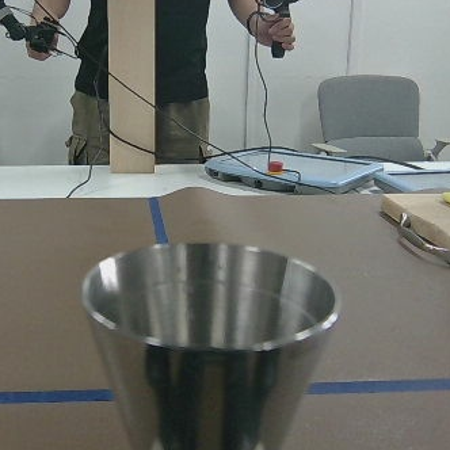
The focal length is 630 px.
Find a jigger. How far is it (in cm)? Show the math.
Location: (231, 380)
Opposite edges: (106, 369), (311, 369)
Size in pixels = 311 − 106 = 205 px
Physical size ≈ 6.0 cm
Distance from the camera = focal length × physical size ÷ size in pixels = 630 × 6.0 ÷ 205 = 18.4 cm
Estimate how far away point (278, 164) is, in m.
1.174
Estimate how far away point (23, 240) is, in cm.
56.7
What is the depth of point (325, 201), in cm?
70.0
